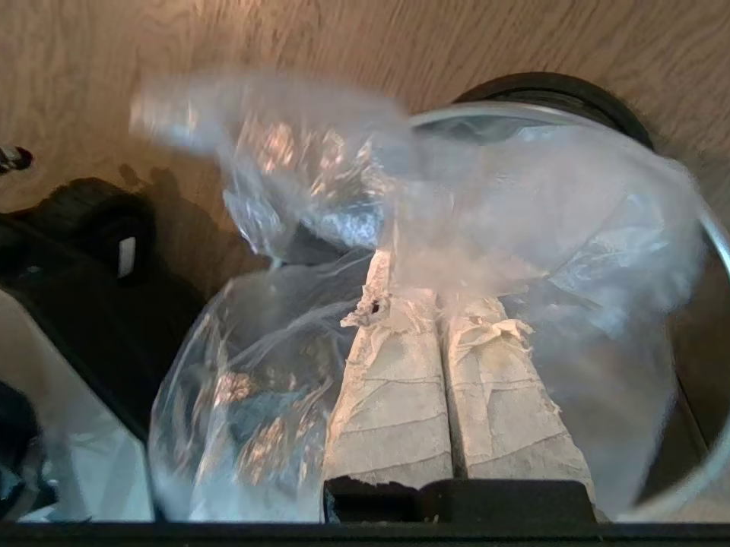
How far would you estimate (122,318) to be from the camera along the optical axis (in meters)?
0.441

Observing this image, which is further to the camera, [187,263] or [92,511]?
[187,263]

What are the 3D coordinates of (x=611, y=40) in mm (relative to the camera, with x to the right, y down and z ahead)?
(203, -192, 397)

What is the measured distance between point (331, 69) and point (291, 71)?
1.71 inches

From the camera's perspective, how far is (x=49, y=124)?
64.5cm

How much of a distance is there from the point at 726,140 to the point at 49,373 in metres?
0.578

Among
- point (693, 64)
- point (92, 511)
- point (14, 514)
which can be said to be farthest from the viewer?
point (14, 514)

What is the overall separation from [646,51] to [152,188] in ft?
1.794

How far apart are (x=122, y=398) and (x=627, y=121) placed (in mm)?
476

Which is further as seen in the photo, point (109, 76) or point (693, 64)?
point (109, 76)

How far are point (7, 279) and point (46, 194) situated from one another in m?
0.357

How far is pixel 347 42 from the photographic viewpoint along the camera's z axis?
0.472 meters

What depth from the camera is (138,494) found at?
441 millimetres

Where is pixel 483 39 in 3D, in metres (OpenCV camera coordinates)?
(0.104, -0.207, 0.430)

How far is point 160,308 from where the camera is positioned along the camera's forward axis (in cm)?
51.5

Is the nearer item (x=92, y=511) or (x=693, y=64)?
(x=693, y=64)

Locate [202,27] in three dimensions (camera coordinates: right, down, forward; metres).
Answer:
(-0.169, -0.256, 0.519)

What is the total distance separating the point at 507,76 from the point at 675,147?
155 mm

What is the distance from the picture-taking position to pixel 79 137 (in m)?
0.634

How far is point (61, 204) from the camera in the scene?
1.720 ft

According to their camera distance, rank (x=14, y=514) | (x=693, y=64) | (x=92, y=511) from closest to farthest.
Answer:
1. (x=693, y=64)
2. (x=92, y=511)
3. (x=14, y=514)

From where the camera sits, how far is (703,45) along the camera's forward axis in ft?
1.234

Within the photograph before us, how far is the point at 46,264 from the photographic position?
1.379ft
